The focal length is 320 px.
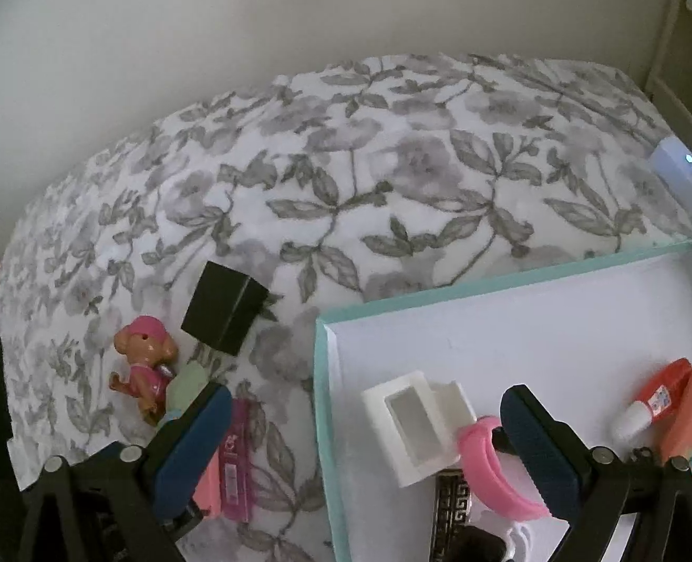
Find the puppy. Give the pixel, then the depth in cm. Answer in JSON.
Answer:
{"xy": [145, 362], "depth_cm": 18.0}

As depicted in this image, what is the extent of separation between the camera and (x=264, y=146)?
27.9 cm

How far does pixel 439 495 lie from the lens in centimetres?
12.6

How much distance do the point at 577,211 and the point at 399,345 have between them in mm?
162

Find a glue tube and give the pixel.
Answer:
(647, 399)

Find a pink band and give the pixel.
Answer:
(489, 462)

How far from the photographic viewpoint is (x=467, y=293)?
0.531ft

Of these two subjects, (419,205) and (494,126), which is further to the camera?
(494,126)

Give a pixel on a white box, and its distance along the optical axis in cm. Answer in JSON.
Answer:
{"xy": [405, 425], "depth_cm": 13.4}

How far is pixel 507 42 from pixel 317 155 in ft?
1.051

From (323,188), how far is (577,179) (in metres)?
0.200

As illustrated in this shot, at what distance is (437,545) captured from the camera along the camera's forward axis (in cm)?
11.3

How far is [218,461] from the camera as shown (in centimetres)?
16.0

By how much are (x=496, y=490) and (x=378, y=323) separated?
0.350ft

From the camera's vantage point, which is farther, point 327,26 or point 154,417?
point 327,26

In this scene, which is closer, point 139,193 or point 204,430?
point 204,430

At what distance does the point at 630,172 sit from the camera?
0.188m

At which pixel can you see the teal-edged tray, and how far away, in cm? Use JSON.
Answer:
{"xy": [516, 278], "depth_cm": 15.4}

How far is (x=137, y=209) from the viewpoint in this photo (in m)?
0.294

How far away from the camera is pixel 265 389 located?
185 millimetres

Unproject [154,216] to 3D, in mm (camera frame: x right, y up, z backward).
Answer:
(-192, 66, -279)

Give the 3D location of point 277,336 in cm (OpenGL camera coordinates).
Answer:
(-4.3, -3.5, -19.8)
